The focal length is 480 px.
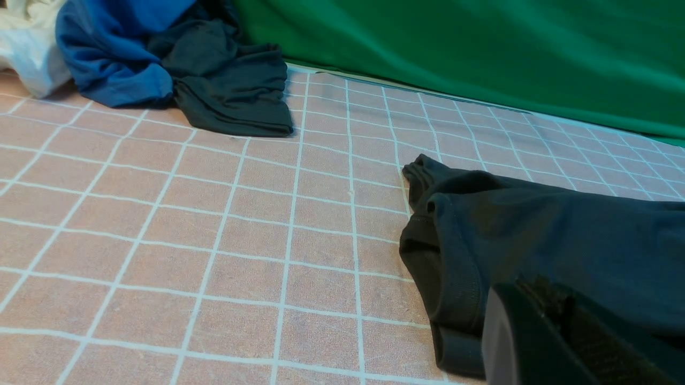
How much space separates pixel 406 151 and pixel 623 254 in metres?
0.216

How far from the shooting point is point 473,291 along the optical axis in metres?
0.286

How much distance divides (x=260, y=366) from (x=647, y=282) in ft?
0.851

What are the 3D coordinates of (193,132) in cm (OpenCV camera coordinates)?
(-13.3, -5.8, 42.8)

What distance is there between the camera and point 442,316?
0.936 feet

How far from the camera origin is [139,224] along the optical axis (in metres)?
0.318

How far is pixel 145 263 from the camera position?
0.960 feet

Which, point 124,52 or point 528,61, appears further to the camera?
point 528,61

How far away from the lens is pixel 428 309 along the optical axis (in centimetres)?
30.3

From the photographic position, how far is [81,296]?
0.263 m

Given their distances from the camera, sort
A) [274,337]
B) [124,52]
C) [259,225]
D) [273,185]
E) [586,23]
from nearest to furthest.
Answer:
[274,337]
[259,225]
[273,185]
[124,52]
[586,23]

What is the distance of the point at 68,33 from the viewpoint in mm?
409

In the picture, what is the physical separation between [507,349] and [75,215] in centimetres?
29.9

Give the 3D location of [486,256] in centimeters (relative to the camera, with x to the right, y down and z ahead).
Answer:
(9.4, 3.9, 32.2)

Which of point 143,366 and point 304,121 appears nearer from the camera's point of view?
point 143,366

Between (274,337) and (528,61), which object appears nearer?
(274,337)

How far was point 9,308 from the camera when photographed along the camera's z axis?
24.7cm

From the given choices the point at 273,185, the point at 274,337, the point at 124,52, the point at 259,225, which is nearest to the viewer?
the point at 274,337

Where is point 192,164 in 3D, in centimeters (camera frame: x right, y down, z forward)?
(-12.1, -2.7, 38.7)

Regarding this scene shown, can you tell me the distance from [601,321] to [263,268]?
0.778ft

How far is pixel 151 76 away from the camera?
441mm

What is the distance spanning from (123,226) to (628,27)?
24.74 inches

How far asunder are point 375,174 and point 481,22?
0.295m
